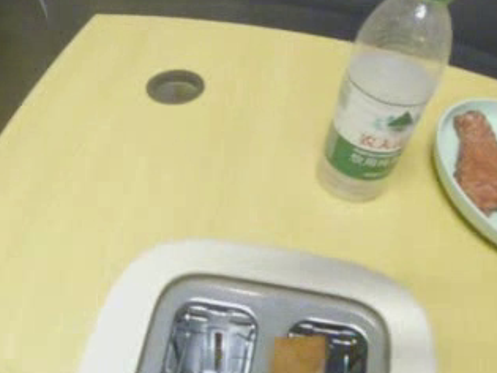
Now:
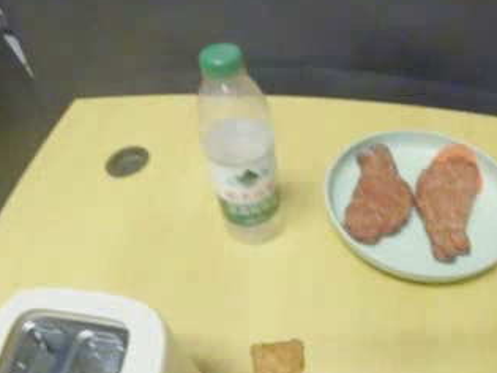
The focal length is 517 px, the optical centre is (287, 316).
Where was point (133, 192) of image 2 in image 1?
[189, 122]
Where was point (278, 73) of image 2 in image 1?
[341, 18]
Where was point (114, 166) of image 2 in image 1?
[158, 91]
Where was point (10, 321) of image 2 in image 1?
[155, 281]
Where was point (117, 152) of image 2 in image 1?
[160, 75]
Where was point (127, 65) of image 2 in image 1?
out of view
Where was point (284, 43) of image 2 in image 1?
out of view
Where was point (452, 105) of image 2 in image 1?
out of view
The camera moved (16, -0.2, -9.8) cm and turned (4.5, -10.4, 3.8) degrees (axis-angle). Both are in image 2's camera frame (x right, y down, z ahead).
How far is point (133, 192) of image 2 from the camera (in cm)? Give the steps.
In image 1: (189, 122)
Lens distortion: too large to triangulate
Estimated depth ~ 57.2 cm
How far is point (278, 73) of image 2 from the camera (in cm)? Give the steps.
In image 1: (341, 18)
Lens distortion: too large to triangulate
Estimated depth ~ 70.9 cm
